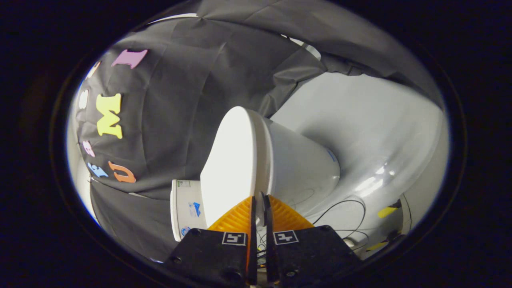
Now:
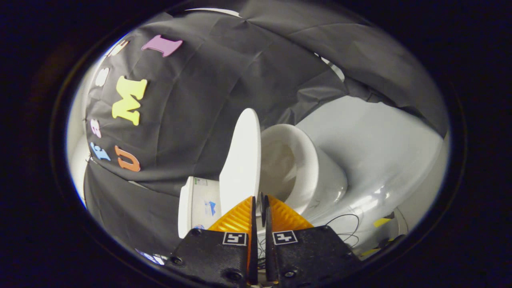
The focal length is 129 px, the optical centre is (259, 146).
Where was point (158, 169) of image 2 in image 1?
[152, 177]
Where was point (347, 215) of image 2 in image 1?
[347, 202]
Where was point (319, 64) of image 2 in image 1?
[288, 44]
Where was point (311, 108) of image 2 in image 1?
[290, 90]
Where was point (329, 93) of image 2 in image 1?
[306, 72]
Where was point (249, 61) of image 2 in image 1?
[215, 55]
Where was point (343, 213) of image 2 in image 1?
[342, 200]
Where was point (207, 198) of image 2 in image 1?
[190, 199]
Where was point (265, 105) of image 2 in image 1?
[241, 95]
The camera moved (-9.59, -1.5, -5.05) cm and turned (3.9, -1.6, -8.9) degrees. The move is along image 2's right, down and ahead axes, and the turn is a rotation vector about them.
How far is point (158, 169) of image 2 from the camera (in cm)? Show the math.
In image 1: (152, 177)
Lens distortion: too large to triangulate
Depth by eye ≈ 100.2 cm
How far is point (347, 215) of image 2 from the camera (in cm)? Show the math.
In image 1: (347, 202)
Lens distortion: too large to triangulate
Depth by eye ≈ 41.4 cm
